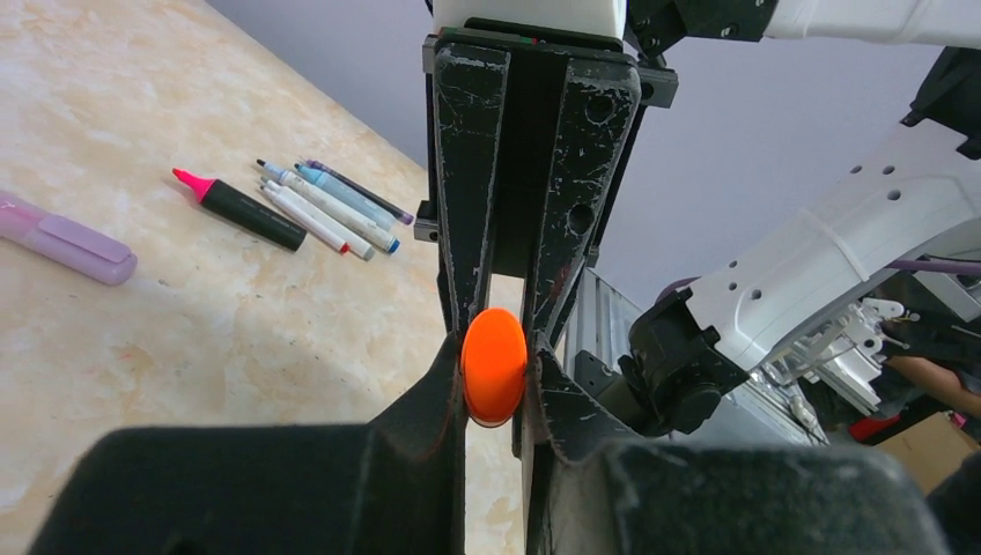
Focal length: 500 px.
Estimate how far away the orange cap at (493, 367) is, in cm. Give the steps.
True span: about 2.7 cm
Endpoints: (493, 308), (493, 426)
Span in pixels = 426 - 308 = 118 px
Distance from the camera = focal length * true span / span in pixels = 500 * 2.7 / 118 = 11.4 cm
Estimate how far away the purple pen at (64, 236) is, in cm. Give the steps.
True span: about 2.2 cm
Endpoints: (54, 259), (71, 221)
Span in pixels = sqrt((71 - 54)^2 + (259 - 221)^2) = 42 px
Distance from the camera = focal length * true span / span in pixels = 500 * 2.2 / 42 = 26.2 cm
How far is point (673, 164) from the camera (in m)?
0.654
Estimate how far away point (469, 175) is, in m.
0.154
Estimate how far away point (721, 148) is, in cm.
63.4
